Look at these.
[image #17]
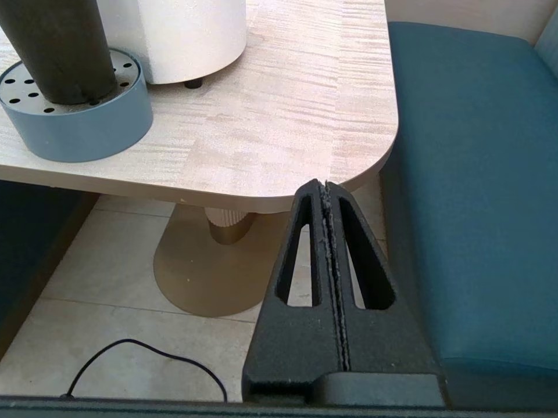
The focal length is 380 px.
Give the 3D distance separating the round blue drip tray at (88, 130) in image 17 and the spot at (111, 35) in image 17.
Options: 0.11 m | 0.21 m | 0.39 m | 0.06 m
0.11 m
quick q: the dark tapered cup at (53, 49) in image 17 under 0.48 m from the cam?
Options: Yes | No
Yes
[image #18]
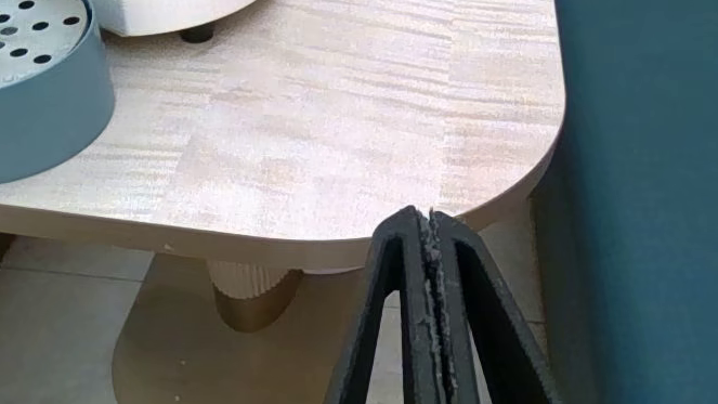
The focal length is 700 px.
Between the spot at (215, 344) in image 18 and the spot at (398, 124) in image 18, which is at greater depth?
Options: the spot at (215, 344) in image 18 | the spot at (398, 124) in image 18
the spot at (215, 344) in image 18
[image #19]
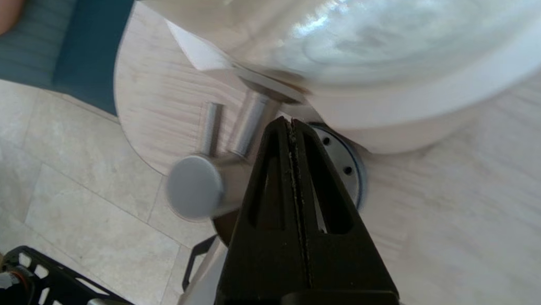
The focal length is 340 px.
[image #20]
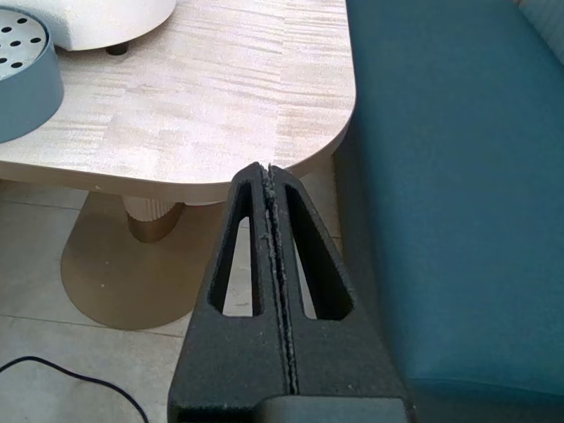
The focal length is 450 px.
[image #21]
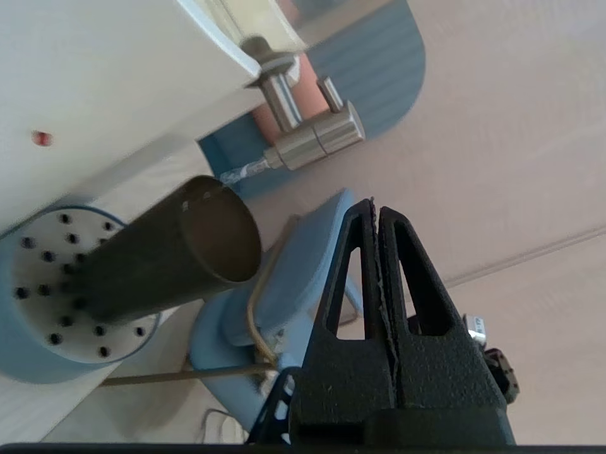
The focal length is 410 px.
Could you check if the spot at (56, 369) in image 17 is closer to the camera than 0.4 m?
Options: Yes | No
No
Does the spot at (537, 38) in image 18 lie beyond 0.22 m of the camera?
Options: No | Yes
Yes
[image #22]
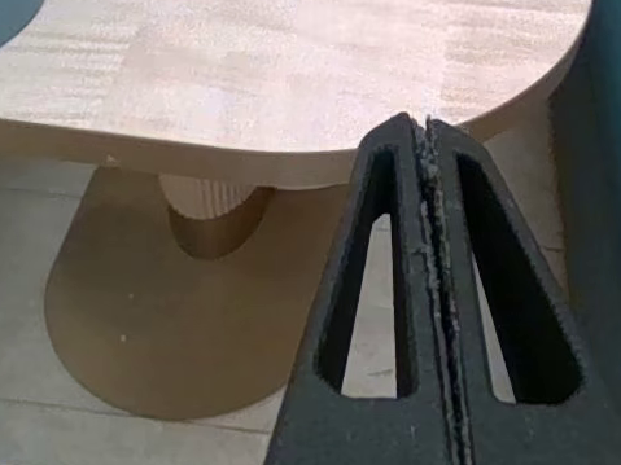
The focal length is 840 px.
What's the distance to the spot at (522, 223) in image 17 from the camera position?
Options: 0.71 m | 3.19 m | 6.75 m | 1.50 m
0.71 m
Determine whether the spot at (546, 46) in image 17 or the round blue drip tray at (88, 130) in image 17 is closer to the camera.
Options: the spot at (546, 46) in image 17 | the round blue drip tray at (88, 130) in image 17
the round blue drip tray at (88, 130) in image 17
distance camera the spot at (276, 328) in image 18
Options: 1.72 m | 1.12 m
1.12 m
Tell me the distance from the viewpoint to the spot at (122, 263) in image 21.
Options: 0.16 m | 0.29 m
0.29 m
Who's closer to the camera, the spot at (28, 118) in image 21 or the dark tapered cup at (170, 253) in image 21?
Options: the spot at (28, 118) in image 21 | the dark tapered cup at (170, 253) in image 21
the spot at (28, 118) in image 21
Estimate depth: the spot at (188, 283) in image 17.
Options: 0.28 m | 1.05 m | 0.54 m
1.05 m
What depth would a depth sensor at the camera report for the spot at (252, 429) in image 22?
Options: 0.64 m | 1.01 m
1.01 m
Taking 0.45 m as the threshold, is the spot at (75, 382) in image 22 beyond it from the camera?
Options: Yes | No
Yes
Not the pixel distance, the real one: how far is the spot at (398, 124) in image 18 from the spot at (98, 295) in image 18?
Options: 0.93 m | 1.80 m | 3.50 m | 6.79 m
0.93 m
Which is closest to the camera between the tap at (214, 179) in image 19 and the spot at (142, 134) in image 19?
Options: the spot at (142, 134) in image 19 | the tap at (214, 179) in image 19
the tap at (214, 179) in image 19
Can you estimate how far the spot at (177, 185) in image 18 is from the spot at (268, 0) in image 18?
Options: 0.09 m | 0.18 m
0.18 m
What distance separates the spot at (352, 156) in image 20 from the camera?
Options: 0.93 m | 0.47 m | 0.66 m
0.93 m
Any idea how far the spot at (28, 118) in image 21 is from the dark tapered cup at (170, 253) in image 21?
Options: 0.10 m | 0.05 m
0.10 m
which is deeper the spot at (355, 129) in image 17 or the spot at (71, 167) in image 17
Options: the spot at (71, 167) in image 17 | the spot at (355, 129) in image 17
the spot at (355, 129) in image 17
